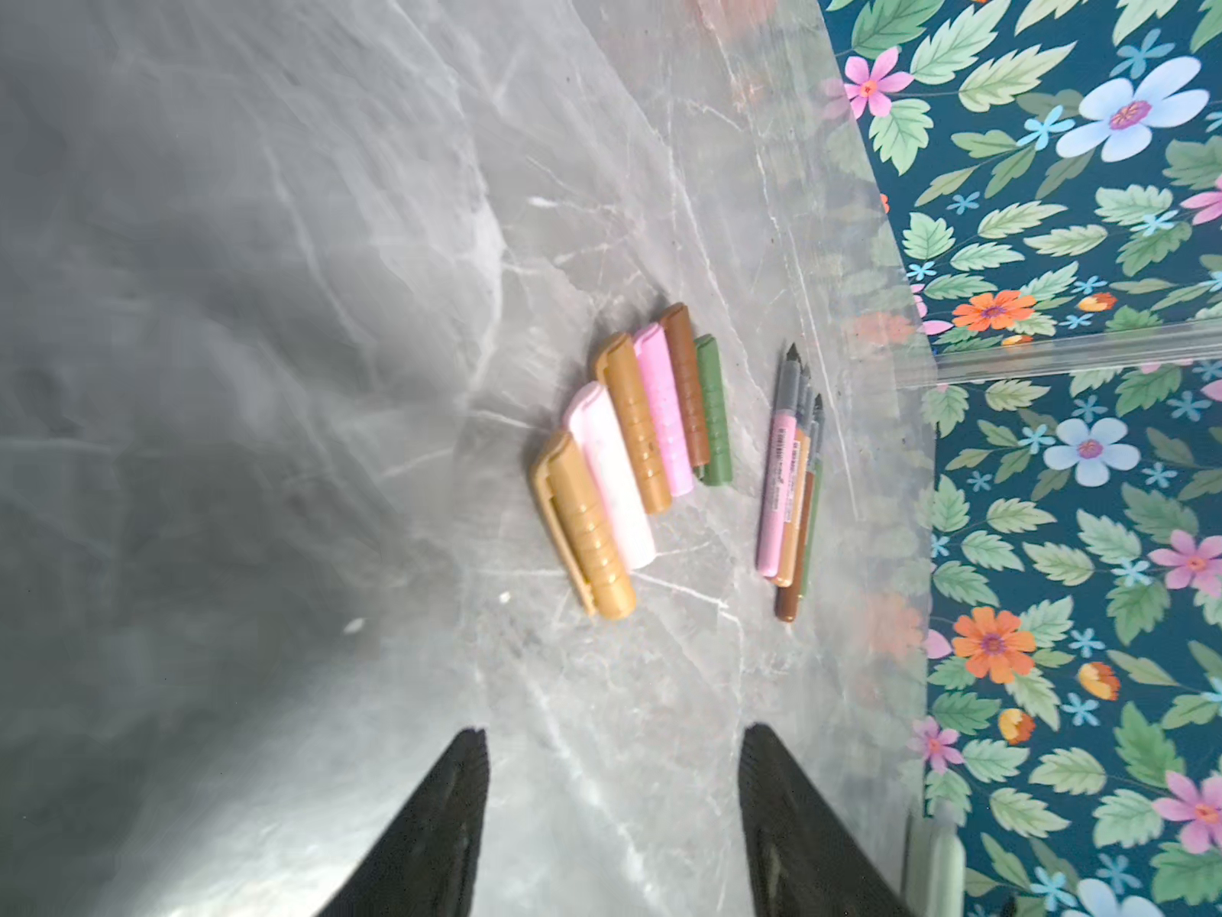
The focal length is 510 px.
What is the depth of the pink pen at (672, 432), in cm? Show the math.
Real size ≈ 5.8 cm
Opposite edges: (646, 327), (687, 493)
Size in the image = sqrt((687 - 646)^2 + (493 - 327)^2) = 171 px
Distance from the camera = focal length * real size / size in the image = 510 * 5.8 / 171 = 17.3 cm
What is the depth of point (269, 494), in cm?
9.8
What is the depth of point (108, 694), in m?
0.08
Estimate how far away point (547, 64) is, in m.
0.15
